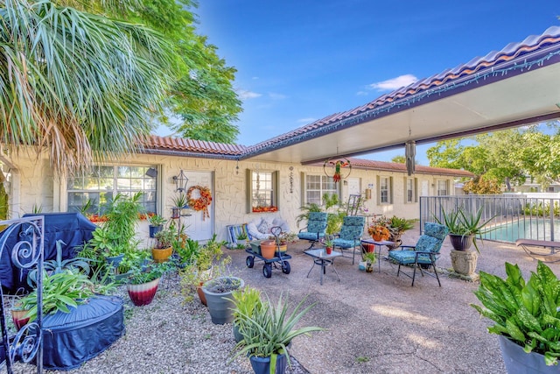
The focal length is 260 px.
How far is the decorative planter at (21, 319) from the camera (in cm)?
249.8
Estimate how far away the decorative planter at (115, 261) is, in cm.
406.2
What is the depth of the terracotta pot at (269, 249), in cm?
476.6
